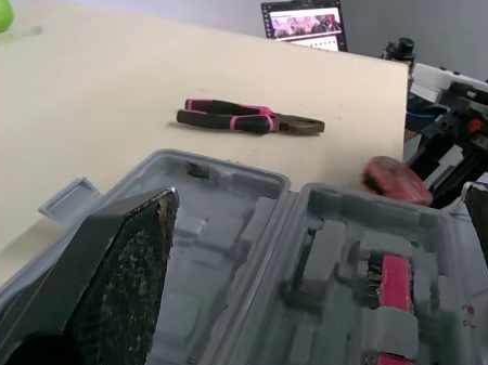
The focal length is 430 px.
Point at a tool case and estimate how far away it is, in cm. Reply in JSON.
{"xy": [256, 243], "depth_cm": 26.6}
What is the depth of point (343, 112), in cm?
49.8
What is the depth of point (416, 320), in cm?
22.6
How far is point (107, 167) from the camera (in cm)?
33.6
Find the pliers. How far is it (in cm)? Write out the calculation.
Location: (203, 113)
Edge pixels: (179, 111), (323, 125)
Apparent size = √((323 − 179)² + (125 − 111)²) = 145 px
Real size ≈ 14.7 cm
Depth = focal length × real size ÷ apparent size = 430 × 14.7 ÷ 145 = 43.6 cm
